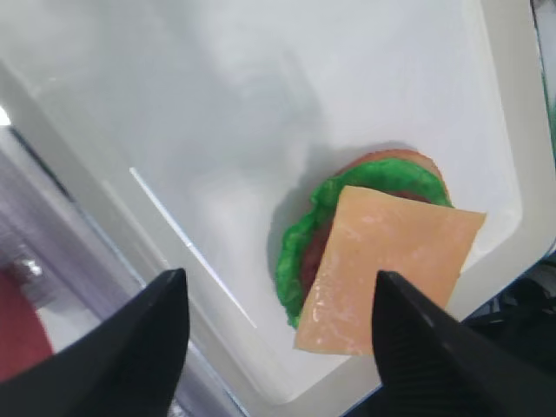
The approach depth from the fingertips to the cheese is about 9 cm.
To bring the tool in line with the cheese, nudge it right.
